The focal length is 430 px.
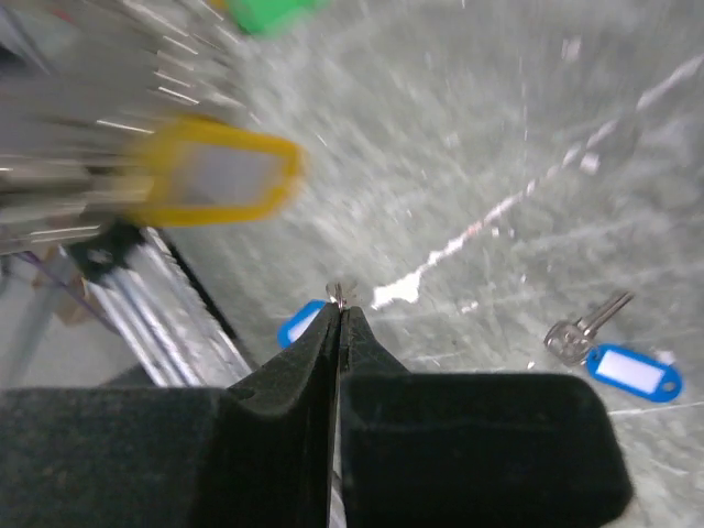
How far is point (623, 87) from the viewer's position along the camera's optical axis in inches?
8.53

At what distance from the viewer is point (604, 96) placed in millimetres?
220

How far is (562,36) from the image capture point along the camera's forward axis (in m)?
0.222

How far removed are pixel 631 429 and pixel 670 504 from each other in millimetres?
46

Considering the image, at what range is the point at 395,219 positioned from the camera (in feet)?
0.885

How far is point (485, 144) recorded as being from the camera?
0.244 meters

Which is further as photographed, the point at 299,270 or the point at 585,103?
the point at 299,270

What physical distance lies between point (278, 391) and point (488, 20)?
0.235 meters

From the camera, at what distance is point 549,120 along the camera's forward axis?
0.757ft

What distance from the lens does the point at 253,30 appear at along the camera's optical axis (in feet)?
0.928

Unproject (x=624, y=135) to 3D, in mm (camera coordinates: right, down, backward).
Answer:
(135, -64, -220)

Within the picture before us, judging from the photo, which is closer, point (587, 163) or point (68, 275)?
point (587, 163)

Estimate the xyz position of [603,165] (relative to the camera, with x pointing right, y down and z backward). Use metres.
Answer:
(0.128, -0.050, -0.225)

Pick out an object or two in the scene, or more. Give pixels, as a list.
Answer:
- blue tag [295, 326]
- blurred yellow tag [220, 182]

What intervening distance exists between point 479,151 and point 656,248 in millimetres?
105

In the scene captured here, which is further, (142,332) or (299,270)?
(142,332)

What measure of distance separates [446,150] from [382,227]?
0.198ft

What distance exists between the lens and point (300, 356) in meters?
0.096
